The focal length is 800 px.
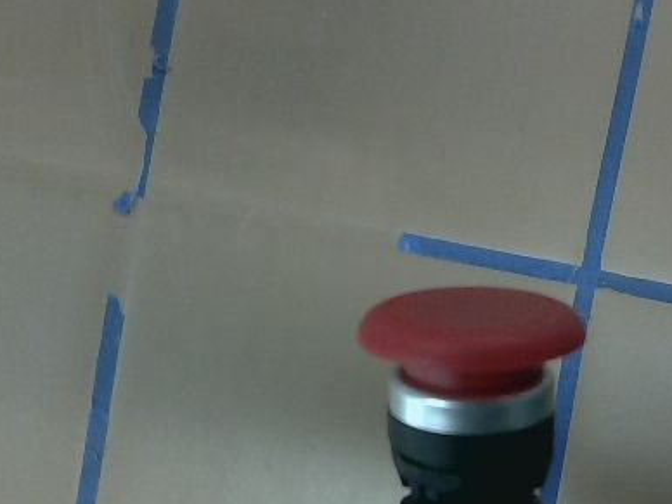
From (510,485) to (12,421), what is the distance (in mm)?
348

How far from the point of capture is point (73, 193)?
0.422m

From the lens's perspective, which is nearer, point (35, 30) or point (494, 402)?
point (494, 402)

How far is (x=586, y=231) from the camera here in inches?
16.16

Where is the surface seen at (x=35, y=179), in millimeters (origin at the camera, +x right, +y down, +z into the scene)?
(-151, -36, 423)

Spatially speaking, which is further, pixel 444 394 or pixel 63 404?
pixel 63 404

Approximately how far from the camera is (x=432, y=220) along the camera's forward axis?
1.358 ft

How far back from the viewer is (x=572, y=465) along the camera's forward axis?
411mm

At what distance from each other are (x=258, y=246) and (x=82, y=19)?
14.3 cm

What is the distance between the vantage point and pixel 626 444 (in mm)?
409

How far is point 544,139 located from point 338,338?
0.489 ft

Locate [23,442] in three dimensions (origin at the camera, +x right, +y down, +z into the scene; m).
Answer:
(-0.160, 0.098, 0.423)

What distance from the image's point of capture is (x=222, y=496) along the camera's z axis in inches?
16.47

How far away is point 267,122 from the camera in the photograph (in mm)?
418

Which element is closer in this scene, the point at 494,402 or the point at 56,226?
the point at 494,402

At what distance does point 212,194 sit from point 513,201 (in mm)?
155

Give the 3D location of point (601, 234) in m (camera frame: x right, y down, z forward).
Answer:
(0.139, -0.009, 0.410)

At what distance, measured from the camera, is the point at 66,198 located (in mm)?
422

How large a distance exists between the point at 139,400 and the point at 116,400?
11 mm

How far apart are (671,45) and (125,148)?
0.936 feet

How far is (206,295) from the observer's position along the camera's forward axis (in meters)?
0.419
